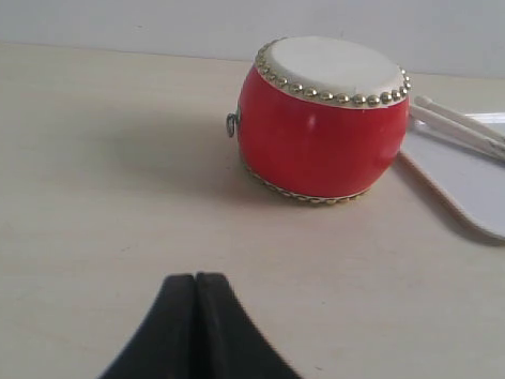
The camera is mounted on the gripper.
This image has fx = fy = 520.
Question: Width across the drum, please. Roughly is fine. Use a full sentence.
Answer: In reality, the drum is 132 millimetres wide.

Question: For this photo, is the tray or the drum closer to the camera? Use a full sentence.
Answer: In this photo, of the tray and the drum, the one closer to the camera is the drum.

